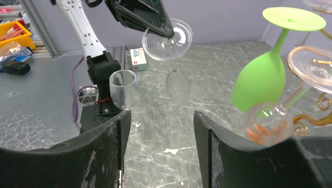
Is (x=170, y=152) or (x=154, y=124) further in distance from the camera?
(x=154, y=124)

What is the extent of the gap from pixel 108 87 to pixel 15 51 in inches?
18.88

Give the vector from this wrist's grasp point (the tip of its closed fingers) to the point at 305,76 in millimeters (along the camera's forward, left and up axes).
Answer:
(15, -139, 35)

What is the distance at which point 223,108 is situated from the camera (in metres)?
0.553

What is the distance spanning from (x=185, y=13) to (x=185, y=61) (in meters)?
0.208

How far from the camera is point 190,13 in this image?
2.384 ft

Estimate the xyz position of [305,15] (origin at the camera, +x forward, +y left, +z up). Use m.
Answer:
(0.235, -0.191, 0.109)

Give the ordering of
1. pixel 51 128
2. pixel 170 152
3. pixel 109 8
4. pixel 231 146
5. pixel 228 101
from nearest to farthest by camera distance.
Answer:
pixel 231 146
pixel 109 8
pixel 170 152
pixel 51 128
pixel 228 101

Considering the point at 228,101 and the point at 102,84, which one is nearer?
the point at 102,84

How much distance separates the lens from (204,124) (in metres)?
0.106

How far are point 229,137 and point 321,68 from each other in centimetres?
16.2

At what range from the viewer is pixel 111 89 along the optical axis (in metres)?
0.373

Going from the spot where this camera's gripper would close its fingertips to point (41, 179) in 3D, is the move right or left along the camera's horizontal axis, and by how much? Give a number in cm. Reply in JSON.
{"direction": "left", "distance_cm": 3.2}

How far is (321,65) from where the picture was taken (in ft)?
0.574

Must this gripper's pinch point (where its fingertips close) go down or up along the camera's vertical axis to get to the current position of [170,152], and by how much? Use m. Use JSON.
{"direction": "down", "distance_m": 0.136}

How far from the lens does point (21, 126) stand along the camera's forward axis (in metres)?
0.485

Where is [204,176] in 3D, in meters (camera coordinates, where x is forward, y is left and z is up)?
(0.106, -0.022, -0.052)

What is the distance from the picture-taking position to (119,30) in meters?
0.737

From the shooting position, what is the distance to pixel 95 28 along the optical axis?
27.96 inches

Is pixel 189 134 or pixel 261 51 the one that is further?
pixel 261 51

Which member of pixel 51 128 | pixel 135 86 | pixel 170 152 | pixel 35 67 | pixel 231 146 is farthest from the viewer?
pixel 35 67

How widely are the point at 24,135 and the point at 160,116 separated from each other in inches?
15.02

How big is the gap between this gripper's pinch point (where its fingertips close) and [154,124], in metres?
0.365

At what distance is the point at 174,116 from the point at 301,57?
0.384 metres

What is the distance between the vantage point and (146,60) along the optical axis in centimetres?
66.9

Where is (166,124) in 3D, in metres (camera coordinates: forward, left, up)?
(0.506, 0.006, -0.091)

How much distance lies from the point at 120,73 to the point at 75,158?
1.150 feet
